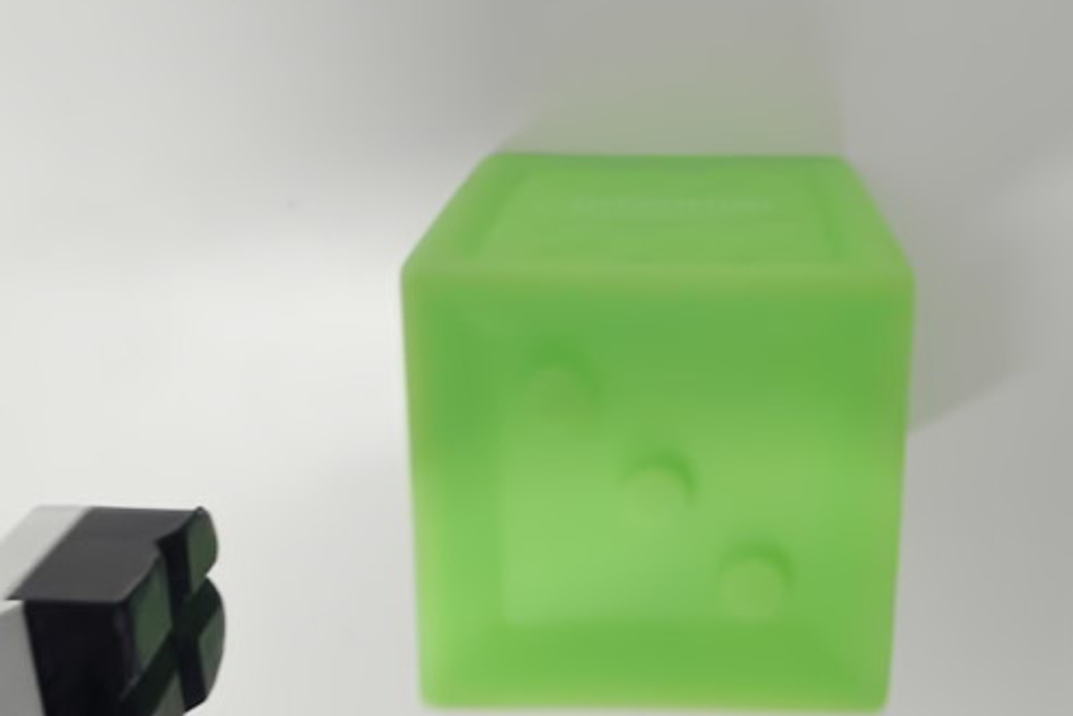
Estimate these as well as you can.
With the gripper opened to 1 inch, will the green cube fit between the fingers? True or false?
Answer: False.
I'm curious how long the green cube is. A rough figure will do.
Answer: 3 inches.
